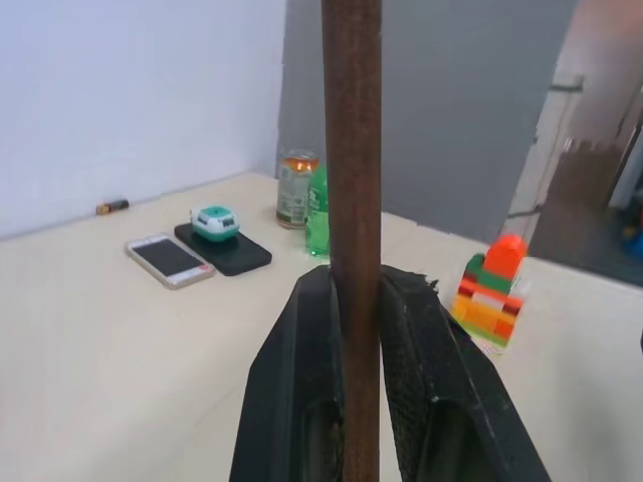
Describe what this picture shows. A dark gripper holds a brown wooden rod upright above a pale table with phones, a can, a green bottle-like item and a stack of colorful toy blocks.
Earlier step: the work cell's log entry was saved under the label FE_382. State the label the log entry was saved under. The log entry was saved under the label FE_382.
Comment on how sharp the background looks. Somewhat soft and blurry
Which is the closer of the two, the spot at (363, 67) or the spot at (192, 246)? Going with the spot at (363, 67).
How far is the rod at (352, 151) from me, looking through this camera, in cm? I'd say 8.6 centimetres.
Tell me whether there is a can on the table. Yes, there is.
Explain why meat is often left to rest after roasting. Resting lets the juices settle back through the meat, so less runs out when it is carved.
Pick the nearer of the spot at (561, 325) and the spot at (497, 275). Looks like the spot at (497, 275).
